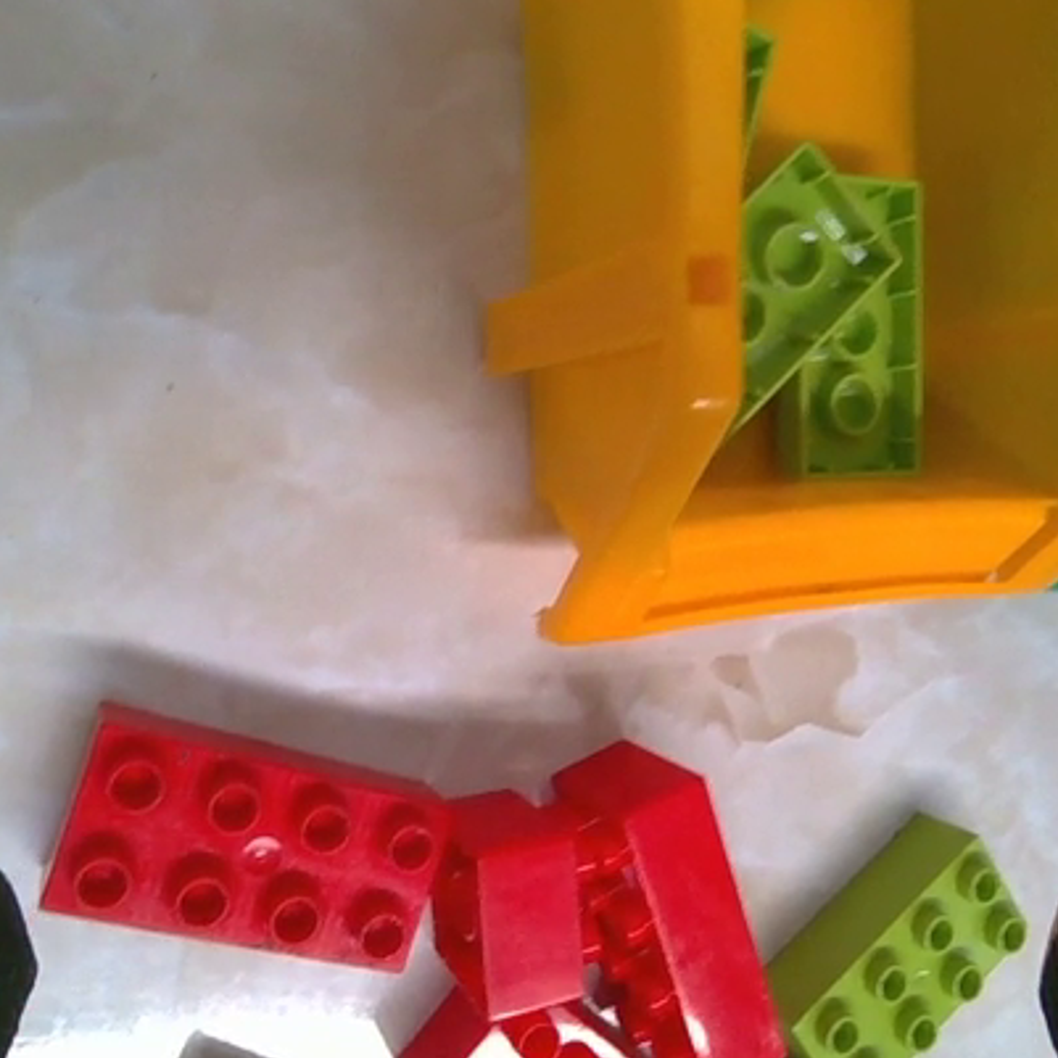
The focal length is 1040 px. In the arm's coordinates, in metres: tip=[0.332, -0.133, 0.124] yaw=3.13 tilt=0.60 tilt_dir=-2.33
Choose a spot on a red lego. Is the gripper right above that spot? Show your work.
Red lego: at (204, 832)
Spot straight below the gripper: (280, 713)
Offset right in the image ≈ -0.016 m
Offset up in the image ≈ -0.015 m
Image right, in the arm's axes = (cos(yaw), sin(yaw)) = (cos(3.13), sin(3.13)) = (-1.000, 0.012)
Image up, in the arm's axes = (-sin(yaw), cos(yaw)) = (-0.012, -1.000)
Move = offset right × image right + offset up × image up = -0.016 × (-1.000, 0.012) + (-0.015) × (-0.012, -1.000) = (0.016, 0.015) m
Goal = tip + move = (0.332, -0.133) + (0.016, 0.015) = (0.348, -0.118) m
Length of the move = √(0.016² + 0.015²) = 0.022 m
Lined up (within 0.02 m)? 0.022 ≥ 0.02, so no
